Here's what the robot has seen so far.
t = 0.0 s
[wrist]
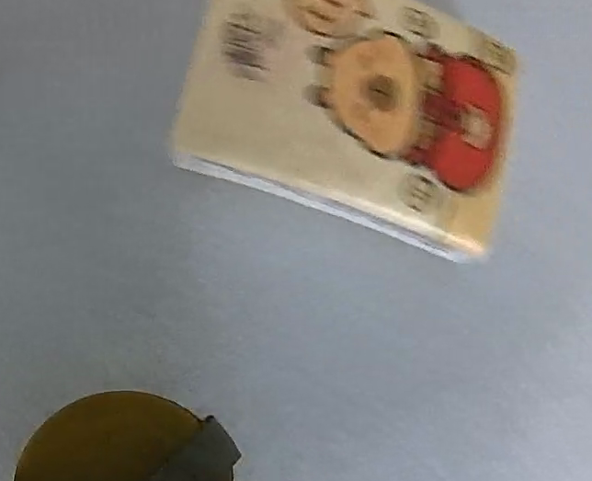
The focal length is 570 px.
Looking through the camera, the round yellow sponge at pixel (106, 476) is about 10.2 cm away.
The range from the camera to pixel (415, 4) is 13.7 cm.
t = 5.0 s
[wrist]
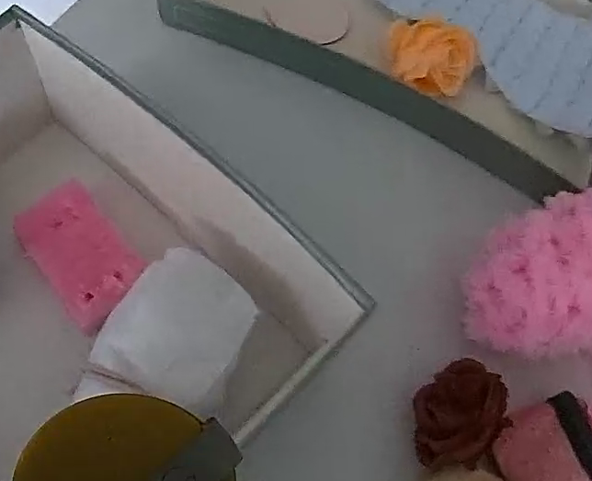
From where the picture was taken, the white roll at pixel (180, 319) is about 22.9 cm away.
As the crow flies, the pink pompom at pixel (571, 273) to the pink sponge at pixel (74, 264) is 24.3 cm.
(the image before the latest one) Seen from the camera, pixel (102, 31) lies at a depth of 13.7 cm.
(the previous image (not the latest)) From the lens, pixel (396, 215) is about 13.3 cm away.
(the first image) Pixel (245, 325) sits 14.4 cm from the camera.
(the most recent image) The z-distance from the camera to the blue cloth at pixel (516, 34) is 38.2 cm.
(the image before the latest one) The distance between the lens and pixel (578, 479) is 17.4 cm.
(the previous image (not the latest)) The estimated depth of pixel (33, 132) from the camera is 13.2 cm.
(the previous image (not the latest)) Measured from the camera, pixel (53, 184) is 13.3 cm away.
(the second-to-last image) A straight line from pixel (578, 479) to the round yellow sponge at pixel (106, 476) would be 16.5 cm long.
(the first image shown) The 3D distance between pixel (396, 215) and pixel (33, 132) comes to 9.1 cm.
